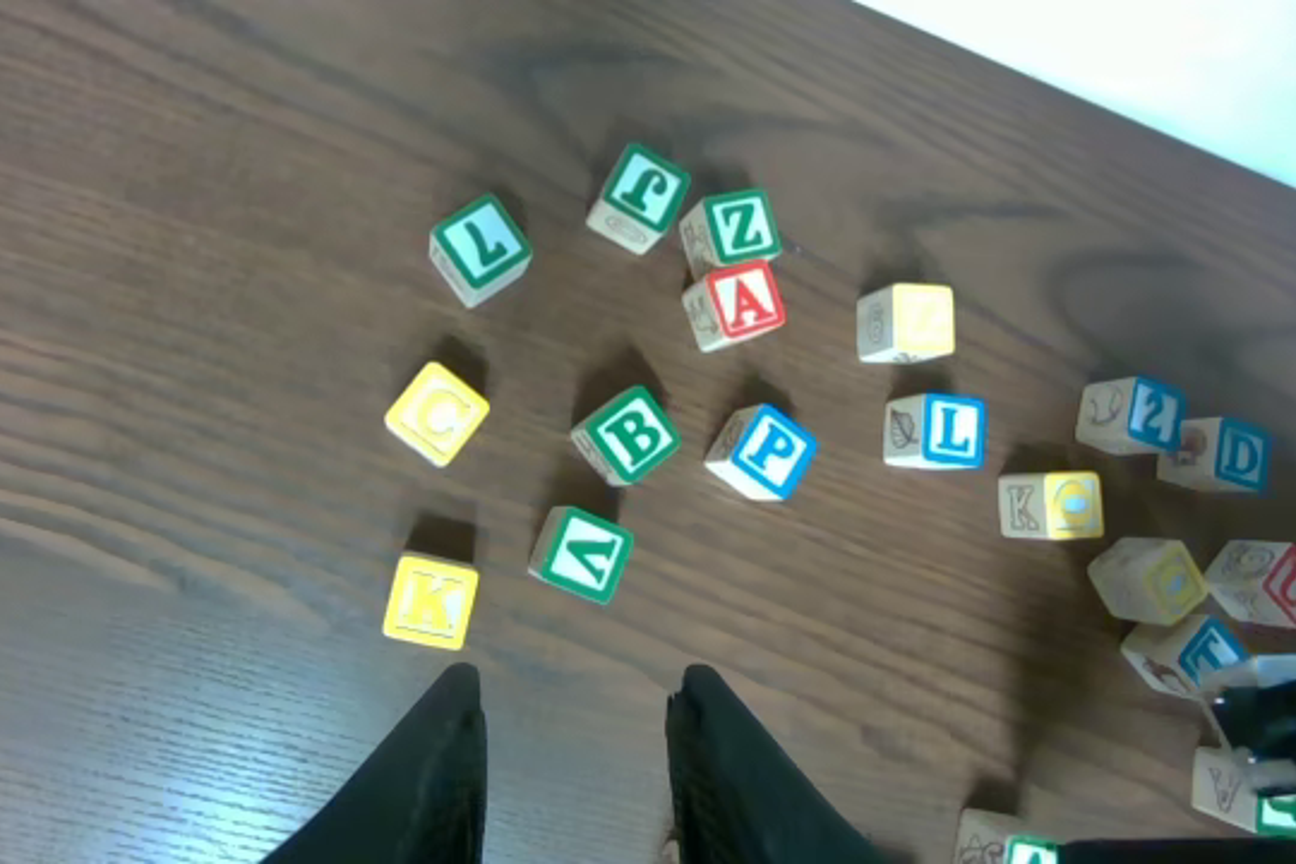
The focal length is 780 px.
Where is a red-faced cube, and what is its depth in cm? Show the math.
Location: (735, 303)
Edges: (689, 318), (778, 289)
Apparent size = √((778 - 689)² + (318 - 289)²) = 94 px
Actual size ≈ 4.0 cm
Depth = focal length · actual size / apparent size = 780 · 4.0 / 94 = 33.2 cm
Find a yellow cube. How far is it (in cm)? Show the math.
Location: (435, 416)
Edges: (412, 445), (461, 383)
Apparent size = √((461 - 412)² + (445 - 383)²) = 79 px
Actual size ≈ 3.0 cm
Depth = focal length · actual size / apparent size = 780 · 3.0 / 79 = 29.6 cm
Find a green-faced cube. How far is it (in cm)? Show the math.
Location: (478, 243)
Edges: (456, 215), (504, 287)
Apparent size = √((504 - 456)² + (287 - 215)²) = 87 px
Actual size ≈ 3.3 cm
Depth = focal length · actual size / apparent size = 780 · 3.3 / 87 = 29.6 cm
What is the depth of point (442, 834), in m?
0.072
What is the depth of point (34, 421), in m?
0.295
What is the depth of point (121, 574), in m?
0.297
